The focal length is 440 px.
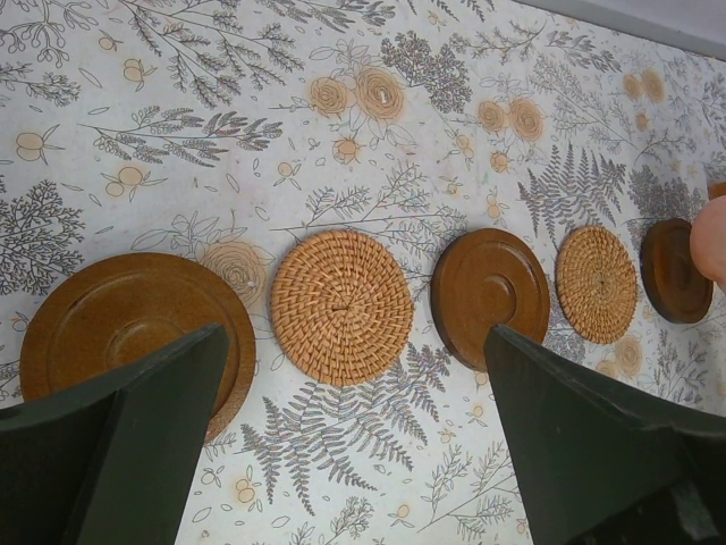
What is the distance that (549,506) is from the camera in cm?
10.1

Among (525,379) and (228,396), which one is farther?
(228,396)

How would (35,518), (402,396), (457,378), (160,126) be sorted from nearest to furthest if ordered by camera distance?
(35,518) < (160,126) < (402,396) < (457,378)

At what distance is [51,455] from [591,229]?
42.4 cm

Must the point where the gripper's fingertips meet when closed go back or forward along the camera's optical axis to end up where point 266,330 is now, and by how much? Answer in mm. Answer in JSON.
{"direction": "forward", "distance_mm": 114}

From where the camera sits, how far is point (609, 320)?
0.396 meters

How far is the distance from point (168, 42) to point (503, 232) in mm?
260

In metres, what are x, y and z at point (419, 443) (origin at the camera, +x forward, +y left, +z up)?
(0.300, -0.036, -0.112)

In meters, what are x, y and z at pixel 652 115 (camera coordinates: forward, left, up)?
(0.477, -0.314, 0.179)

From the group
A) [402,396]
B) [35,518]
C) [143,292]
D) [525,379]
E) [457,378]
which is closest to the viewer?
[35,518]

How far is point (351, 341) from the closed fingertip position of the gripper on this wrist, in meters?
0.134

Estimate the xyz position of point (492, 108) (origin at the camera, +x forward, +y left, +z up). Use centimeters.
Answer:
(36.9, -10.6, 14.3)

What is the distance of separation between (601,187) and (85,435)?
0.457 meters

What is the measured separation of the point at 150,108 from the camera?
0.818 ft

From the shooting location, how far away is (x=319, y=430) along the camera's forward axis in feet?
0.888

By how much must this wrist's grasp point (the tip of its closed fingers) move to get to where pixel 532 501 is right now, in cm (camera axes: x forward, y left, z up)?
(-3.8, -4.6, -3.8)

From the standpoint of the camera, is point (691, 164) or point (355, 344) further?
point (691, 164)

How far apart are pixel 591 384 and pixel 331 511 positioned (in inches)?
8.75

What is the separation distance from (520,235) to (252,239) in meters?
0.220

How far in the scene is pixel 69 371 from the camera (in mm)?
210

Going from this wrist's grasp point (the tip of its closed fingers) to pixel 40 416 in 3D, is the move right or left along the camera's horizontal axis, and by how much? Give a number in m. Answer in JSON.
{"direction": "left", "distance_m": 0.051}

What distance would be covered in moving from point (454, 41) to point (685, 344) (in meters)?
0.381

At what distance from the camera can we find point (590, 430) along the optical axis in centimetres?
8.3

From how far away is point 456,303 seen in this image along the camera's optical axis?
1.041ft

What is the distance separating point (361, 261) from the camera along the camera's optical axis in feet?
0.951

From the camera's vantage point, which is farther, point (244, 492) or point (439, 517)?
point (439, 517)

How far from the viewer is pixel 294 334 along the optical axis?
264 mm
